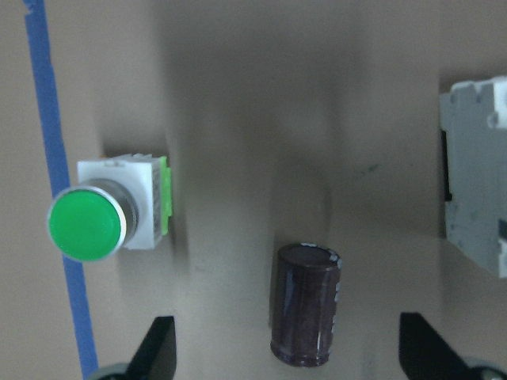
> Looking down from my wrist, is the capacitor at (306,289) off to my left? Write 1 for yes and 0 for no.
0
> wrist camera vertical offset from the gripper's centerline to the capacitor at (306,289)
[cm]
1.3 up
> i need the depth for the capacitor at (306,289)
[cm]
16.4
